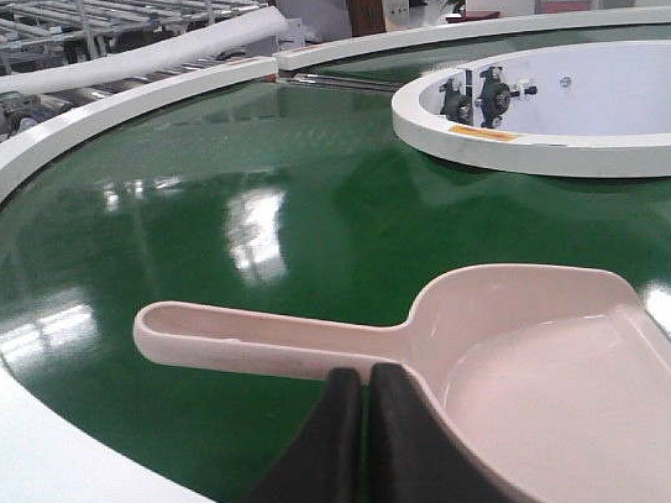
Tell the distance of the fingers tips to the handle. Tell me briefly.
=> 17.6 cm away.
